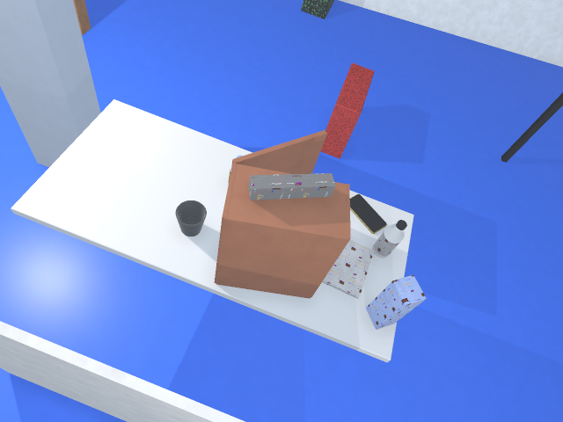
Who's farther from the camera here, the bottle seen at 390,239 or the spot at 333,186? the bottle seen at 390,239
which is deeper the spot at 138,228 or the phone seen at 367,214 the phone seen at 367,214
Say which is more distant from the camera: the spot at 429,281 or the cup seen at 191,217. the spot at 429,281
